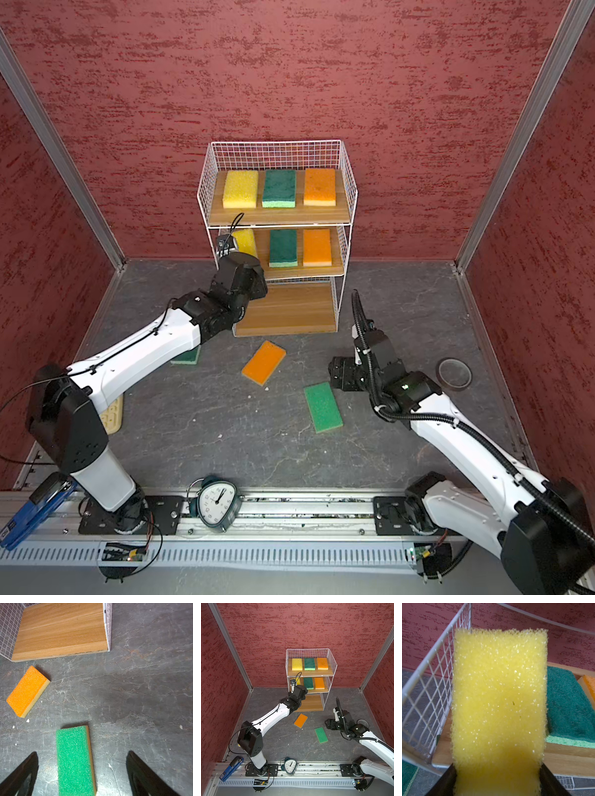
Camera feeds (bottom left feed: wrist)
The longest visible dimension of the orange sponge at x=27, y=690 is 11 cm.
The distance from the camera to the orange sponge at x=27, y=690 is 28 cm.
